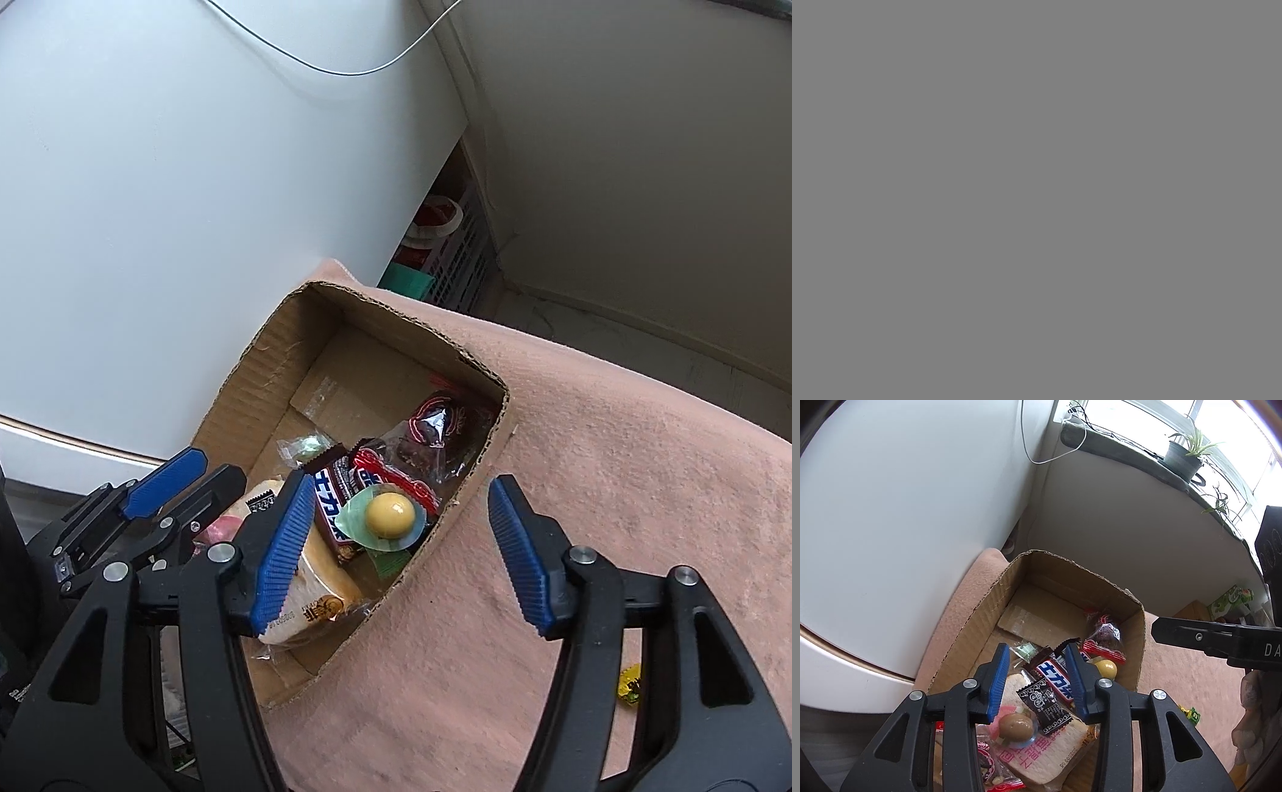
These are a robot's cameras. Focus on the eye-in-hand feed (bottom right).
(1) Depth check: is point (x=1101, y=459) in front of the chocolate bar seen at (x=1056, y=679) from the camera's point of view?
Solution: No.
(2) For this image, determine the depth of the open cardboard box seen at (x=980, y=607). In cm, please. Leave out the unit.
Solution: 16.6
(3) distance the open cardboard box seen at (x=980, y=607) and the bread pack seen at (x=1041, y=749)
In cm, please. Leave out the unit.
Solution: 14.2
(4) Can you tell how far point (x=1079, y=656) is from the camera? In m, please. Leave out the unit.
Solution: 0.101
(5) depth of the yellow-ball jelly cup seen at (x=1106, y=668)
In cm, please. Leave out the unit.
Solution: 17.5
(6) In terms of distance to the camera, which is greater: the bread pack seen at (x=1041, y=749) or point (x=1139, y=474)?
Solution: point (x=1139, y=474)
